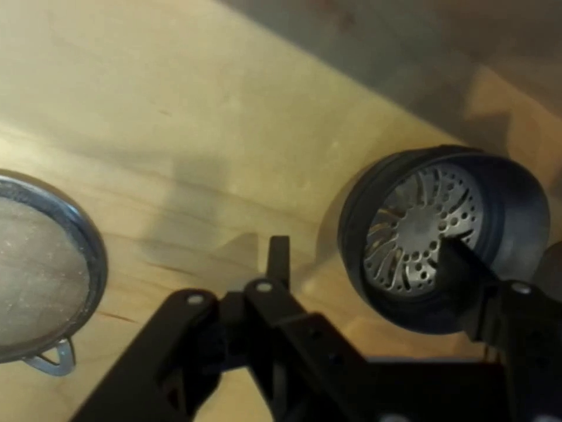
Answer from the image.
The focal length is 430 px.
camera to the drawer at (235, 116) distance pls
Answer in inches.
about 6.5 inches
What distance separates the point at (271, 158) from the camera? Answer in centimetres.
about 17.6 centimetres
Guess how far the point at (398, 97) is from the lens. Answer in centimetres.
about 18.4 centimetres
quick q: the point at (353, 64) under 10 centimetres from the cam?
no
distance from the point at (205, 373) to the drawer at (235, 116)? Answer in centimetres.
about 9.4 centimetres
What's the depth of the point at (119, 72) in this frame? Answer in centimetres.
about 14.7 centimetres
